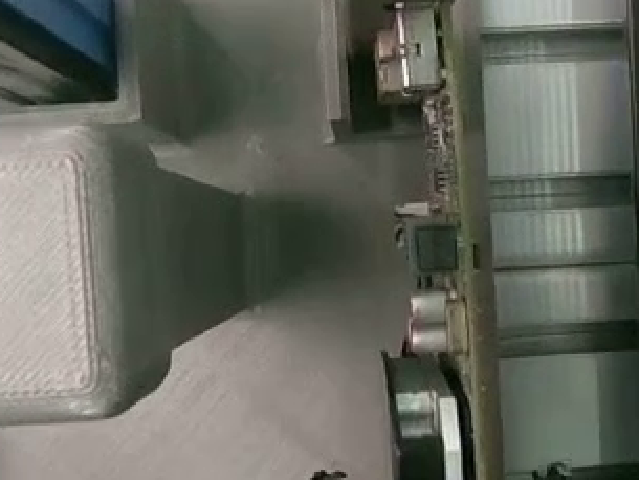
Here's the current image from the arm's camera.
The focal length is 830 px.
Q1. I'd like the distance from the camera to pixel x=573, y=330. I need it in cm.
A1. 21.8 cm

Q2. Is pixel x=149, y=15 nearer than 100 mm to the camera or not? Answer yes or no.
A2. no

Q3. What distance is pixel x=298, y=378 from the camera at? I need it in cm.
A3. 21.9 cm

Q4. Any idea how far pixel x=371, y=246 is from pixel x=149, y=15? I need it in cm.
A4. 7.8 cm

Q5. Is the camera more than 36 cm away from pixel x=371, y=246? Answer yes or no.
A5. no

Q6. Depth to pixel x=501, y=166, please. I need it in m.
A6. 0.219 m

